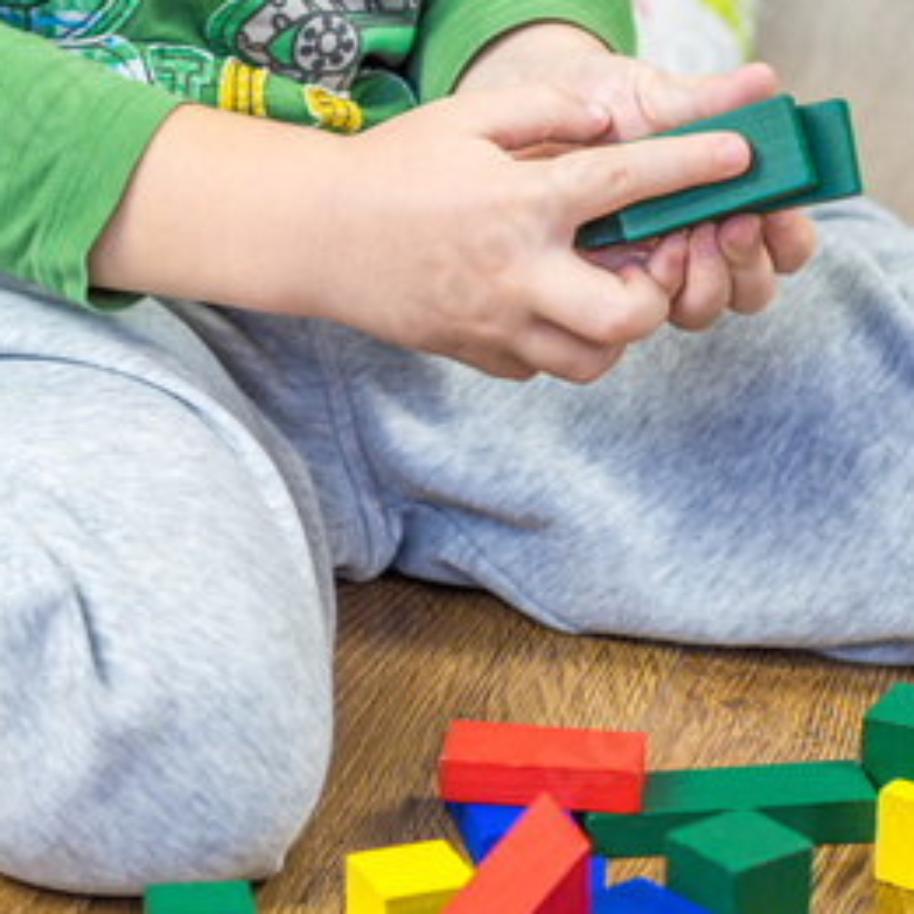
Query: Tell me the distance from the camera to the green wooden block located at column 744, row 793. Measure in cm.
Result: It's 94.1cm away.
